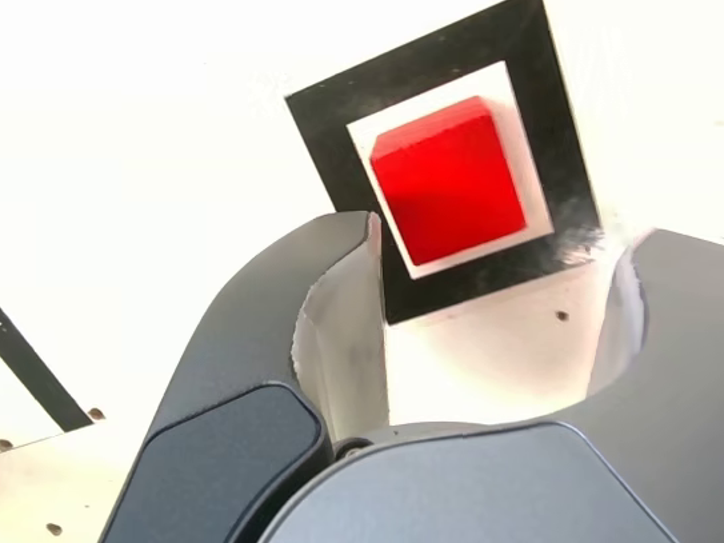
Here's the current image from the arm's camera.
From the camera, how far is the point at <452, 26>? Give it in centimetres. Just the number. 18.1
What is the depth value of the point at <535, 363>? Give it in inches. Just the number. 9.4
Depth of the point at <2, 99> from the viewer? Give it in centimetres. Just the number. 20.6
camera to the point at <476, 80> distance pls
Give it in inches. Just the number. 7.4
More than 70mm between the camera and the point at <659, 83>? yes
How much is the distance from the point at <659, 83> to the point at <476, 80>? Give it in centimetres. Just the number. 6.5
